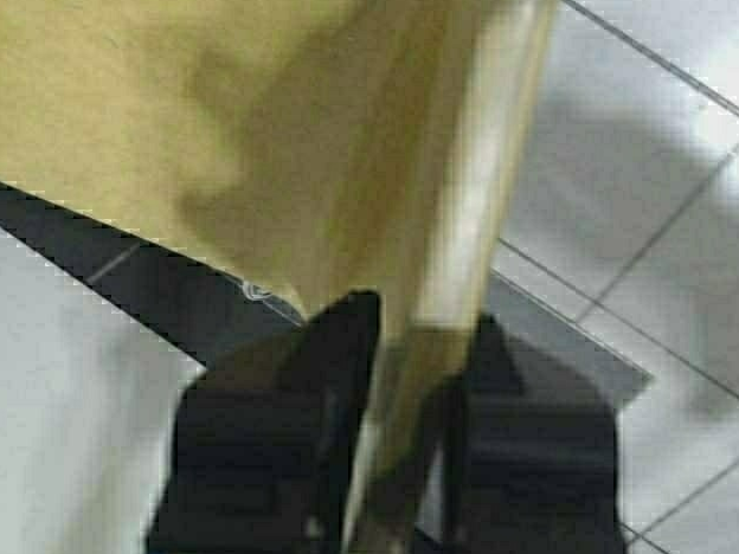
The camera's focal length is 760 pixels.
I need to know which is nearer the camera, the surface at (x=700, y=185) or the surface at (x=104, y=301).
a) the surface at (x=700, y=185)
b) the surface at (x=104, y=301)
a
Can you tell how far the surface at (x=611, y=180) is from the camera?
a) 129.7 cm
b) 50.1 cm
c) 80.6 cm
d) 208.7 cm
c
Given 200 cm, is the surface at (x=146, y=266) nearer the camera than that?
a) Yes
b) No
a
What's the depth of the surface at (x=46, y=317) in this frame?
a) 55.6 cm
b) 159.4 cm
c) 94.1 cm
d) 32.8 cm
c
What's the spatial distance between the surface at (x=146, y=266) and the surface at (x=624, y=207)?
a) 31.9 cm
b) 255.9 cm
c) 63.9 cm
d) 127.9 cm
c
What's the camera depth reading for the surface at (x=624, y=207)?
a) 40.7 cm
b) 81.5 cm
b
